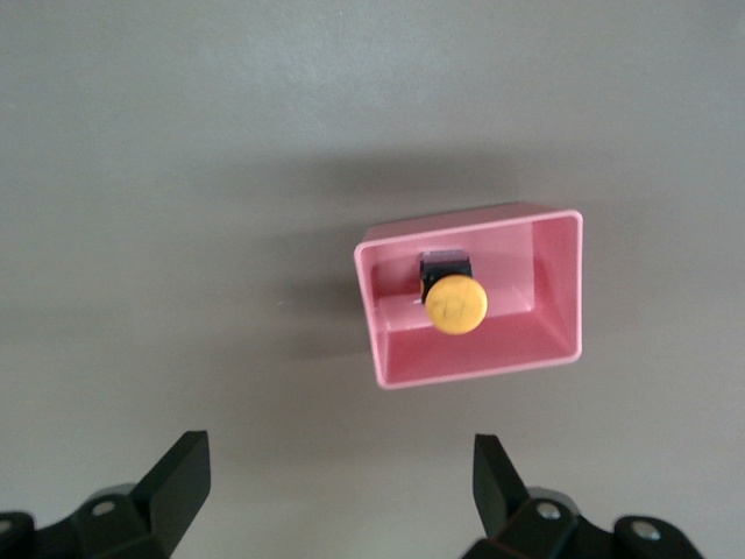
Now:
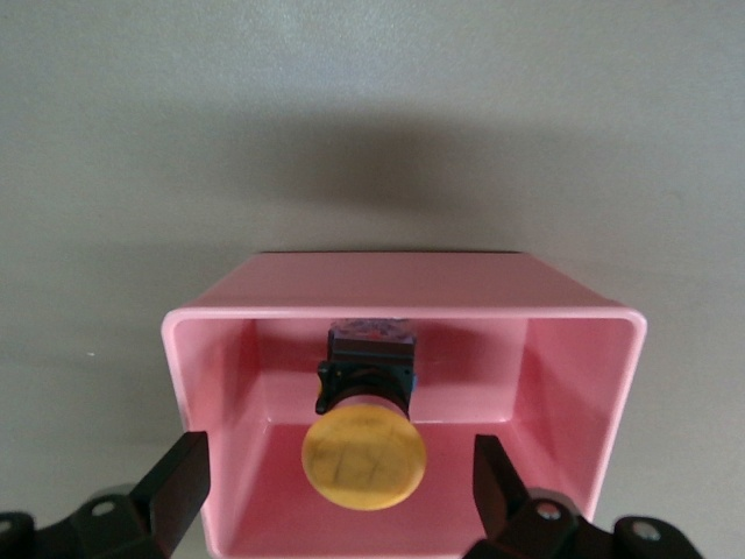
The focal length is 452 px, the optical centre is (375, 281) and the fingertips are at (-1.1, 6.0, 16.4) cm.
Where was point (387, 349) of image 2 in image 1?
[454, 263]
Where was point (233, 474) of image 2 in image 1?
[381, 348]
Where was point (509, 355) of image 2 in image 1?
[525, 266]
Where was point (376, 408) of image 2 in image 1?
[458, 276]
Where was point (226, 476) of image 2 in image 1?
[379, 346]
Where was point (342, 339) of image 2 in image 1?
[429, 262]
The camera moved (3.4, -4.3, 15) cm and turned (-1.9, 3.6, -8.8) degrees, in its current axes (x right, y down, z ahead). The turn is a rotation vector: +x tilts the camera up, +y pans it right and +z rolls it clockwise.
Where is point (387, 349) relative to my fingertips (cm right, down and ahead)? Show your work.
In image 1: (454, 263)
Lens distortion: small
With the camera's turn undone = (454, 263) rotated by (1.9, -3.6, 8.8) degrees = (428, 258)
Shift in y = 258 - 349 = -91 px
Pixels from centre = 258 - 281 = -23 px
Depth = (focal length × move down - pixels from centre × move ahead) / shift = (452 × (-4.3) - (-23) × 15) / (-91) = (-1943.6 - (-345)) / (-91) = -1598.6 / (-91) = 17.6 cm
Right of the camera = (x - centre x) × depth / focal length = (387 - 375) × 17.6 / 452 = 0.5 cm
Down from the camera = (y - centre y) × depth / focal length = (349 - 281) × 17.6 / 452 = 2.6 cm
From the fingertips = (right, down, depth) - fingertips = (0.5, 2.6, 17.6) - (-1.1, 6.0, 16.4) = (1.6, -3.4, 1.2) cm
If I closed now, would that point be between the fingertips? no
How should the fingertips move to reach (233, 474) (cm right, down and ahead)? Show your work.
In image 1: (381, 348)
Lens distortion: small
With the camera's turn undone = (381, 348) rotated by (1.9, -3.6, 8.8) degrees = (344, 331)
Shift in y = 331 - 474 = -143 px
Pixels from centre = 331 - 281 = 50 px
Depth = (focal length × move down - pixels from centre × move ahead) / shift = (452 × (-4.3) - 50 × 15) / (-143) = (-1943.6 - 750) / (-143) = -2693.6 / (-143) = 18.8 cm
Right of the camera = (x - centre x) × depth / focal length = (233 - 375) × 18.8 / 452 = -5.9 cm
Down from the camera = (y - centre y) × depth / focal length = (474 - 281) × 18.8 / 452 = 8.0 cm
From the fingertips = (right, down, depth) - fingertips = (-5.9, 8.0, 18.8) - (-1.1, 6.0, 16.4) = (-4.8, 2.0, 2.4) cm
If I closed now, would that point be between the fingertips? no
